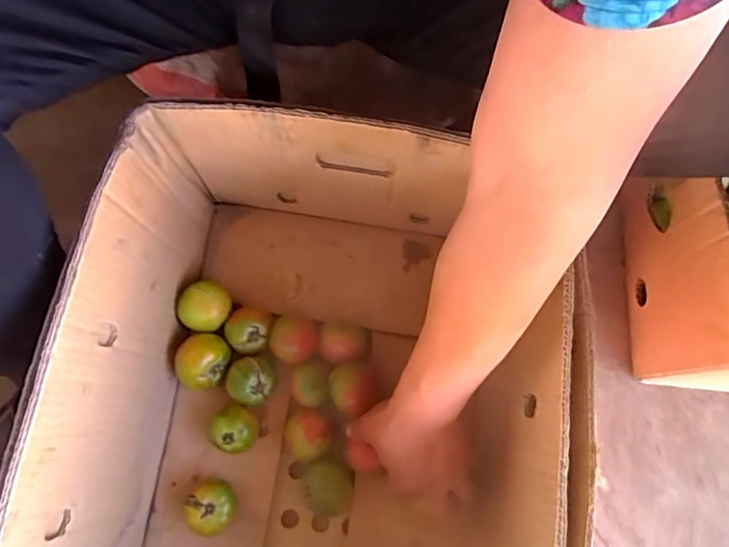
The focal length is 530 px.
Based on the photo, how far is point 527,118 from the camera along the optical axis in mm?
234

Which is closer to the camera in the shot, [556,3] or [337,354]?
[556,3]

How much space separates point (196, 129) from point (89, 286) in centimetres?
15.0

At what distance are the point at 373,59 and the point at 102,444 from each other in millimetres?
444

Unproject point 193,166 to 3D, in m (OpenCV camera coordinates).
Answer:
(-0.163, -0.102, 0.502)

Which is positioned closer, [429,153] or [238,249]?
[429,153]

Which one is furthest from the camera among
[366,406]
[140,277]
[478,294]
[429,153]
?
[366,406]

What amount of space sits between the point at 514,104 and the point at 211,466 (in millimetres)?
469

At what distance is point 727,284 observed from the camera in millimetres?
402

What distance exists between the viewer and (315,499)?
20.23 inches

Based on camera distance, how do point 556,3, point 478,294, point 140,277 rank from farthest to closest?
point 140,277 > point 478,294 > point 556,3

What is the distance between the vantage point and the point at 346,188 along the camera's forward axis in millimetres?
523

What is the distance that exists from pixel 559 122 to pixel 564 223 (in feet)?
0.197

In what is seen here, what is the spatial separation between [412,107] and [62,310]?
37.6cm

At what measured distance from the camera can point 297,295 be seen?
0.565 m

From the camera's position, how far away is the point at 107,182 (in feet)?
1.273

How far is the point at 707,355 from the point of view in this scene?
443 mm

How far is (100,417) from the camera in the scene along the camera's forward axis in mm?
431

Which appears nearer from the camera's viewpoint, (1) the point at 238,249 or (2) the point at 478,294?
(2) the point at 478,294

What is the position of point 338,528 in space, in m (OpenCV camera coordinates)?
(-0.026, 0.260, 0.538)

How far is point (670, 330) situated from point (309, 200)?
37.5cm

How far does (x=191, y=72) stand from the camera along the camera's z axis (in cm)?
55.0

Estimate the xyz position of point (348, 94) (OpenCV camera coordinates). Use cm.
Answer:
(-1.6, -18.8, 55.4)
